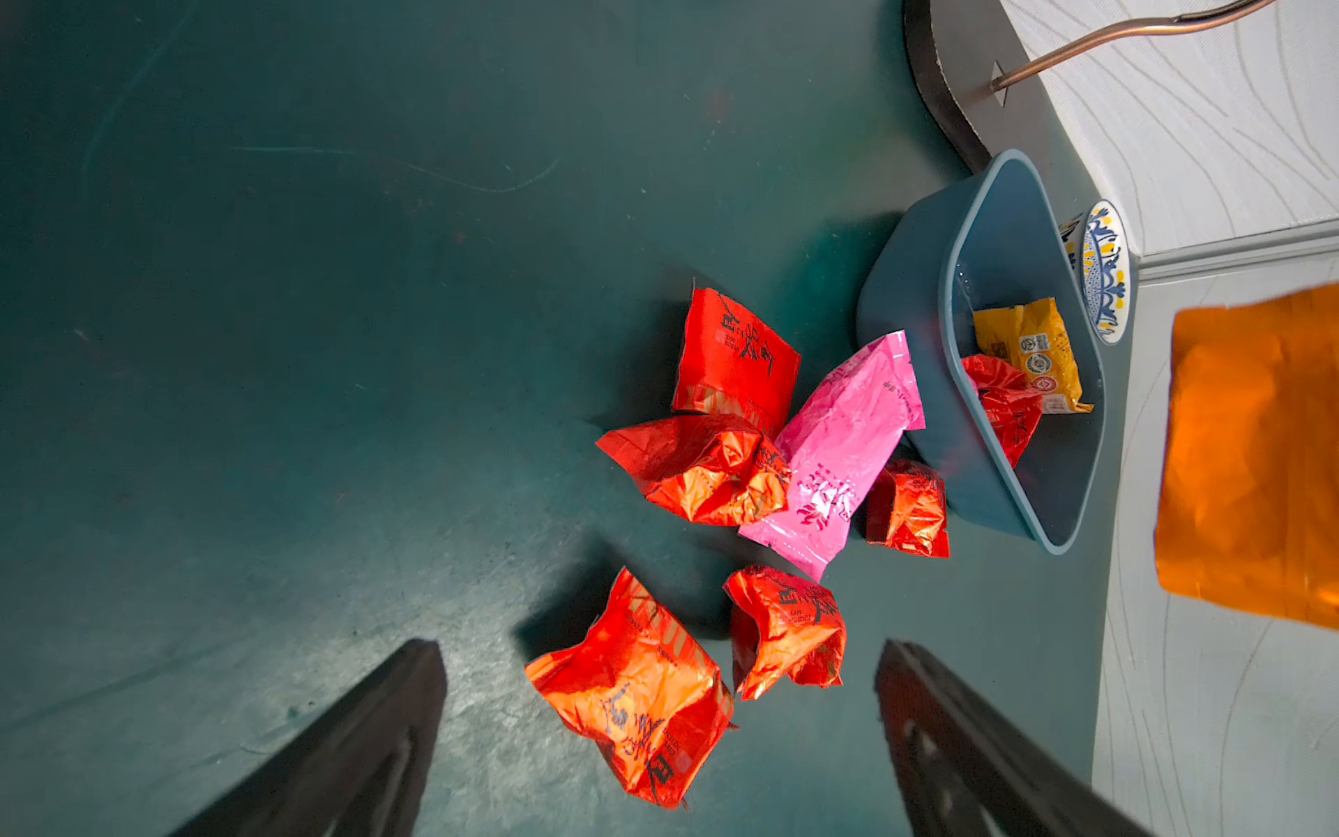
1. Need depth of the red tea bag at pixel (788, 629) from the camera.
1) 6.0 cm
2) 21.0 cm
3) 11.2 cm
2
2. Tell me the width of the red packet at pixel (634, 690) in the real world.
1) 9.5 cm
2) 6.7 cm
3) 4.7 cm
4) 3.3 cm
2
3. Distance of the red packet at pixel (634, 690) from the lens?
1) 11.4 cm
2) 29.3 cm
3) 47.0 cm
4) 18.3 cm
4
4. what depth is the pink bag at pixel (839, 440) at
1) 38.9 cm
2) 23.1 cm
2
